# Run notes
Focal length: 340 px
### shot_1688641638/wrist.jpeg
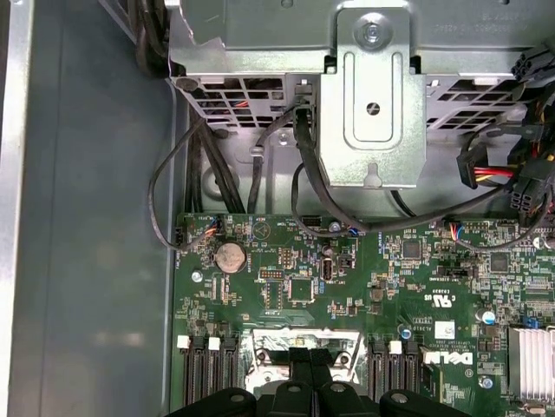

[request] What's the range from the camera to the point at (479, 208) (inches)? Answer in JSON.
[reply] {"value_in": 9.5}
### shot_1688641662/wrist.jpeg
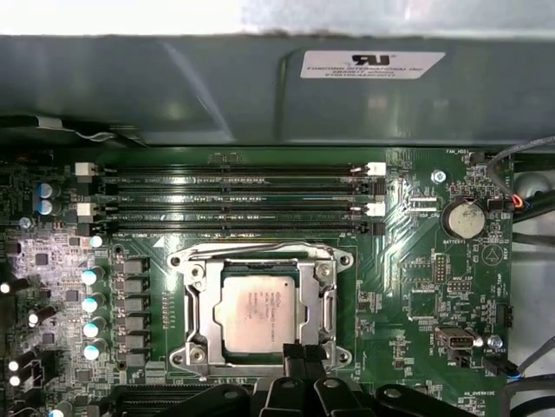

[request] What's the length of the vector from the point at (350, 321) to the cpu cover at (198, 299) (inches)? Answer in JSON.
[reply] {"value_in": 3.4}
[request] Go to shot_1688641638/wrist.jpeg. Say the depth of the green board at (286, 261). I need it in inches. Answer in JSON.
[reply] {"value_in": 9.3}
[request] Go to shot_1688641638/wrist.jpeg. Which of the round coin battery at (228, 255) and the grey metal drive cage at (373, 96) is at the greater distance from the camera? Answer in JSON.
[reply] {"value": "round coin battery"}
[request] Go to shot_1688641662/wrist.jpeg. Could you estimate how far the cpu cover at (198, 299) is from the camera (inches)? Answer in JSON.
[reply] {"value_in": 7.4}
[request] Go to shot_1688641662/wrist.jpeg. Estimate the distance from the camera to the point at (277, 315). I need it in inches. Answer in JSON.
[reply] {"value_in": 7.3}
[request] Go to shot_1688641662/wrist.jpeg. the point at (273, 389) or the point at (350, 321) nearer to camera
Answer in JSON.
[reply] {"value": "point at (273, 389)"}
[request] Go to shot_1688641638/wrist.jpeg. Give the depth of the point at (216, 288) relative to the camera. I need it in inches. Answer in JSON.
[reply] {"value_in": 9.4}
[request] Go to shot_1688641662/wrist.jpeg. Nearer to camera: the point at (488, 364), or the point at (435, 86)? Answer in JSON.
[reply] {"value": "point at (435, 86)"}
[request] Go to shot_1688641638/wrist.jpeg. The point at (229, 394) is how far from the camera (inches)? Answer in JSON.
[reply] {"value_in": 3.9}
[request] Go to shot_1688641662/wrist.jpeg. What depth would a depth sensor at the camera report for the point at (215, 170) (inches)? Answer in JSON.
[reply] {"value_in": 7.4}
